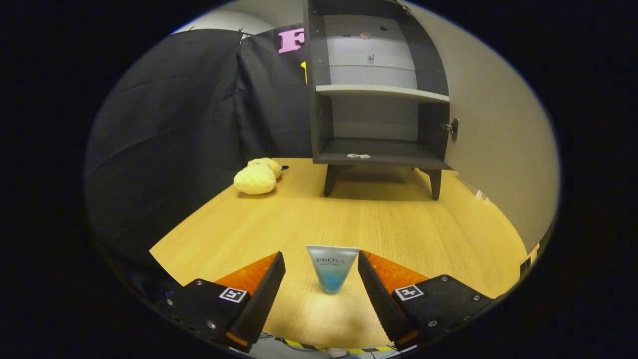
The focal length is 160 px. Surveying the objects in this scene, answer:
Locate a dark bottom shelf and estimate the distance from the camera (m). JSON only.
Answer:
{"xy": [384, 149], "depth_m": 0.450}

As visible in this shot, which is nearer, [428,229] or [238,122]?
[428,229]

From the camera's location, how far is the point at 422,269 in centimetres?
20.9

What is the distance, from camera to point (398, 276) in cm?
9.2

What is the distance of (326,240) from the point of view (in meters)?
0.310

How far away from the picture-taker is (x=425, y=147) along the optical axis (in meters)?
0.462

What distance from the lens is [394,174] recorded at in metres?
0.574

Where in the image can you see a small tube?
(332, 268)

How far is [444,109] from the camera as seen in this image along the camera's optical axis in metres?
0.291

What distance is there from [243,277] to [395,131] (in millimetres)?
655

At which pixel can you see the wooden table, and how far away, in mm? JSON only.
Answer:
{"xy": [408, 224], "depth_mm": 325}

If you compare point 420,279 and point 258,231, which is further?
point 258,231

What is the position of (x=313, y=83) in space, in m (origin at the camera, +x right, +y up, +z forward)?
(-0.022, 0.264, 0.297)

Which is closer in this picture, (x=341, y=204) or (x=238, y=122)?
(x=341, y=204)

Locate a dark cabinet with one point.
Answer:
(376,95)

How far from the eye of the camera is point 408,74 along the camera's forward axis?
419 mm

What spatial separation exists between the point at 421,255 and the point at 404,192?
258 mm

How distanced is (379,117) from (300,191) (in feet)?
1.385

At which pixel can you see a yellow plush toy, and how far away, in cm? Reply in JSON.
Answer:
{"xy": [256, 177], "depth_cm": 46.2}

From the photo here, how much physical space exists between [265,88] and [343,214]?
87.4 cm

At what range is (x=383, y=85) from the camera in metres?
0.477

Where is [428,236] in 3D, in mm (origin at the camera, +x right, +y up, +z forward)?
(225, -123, 281)
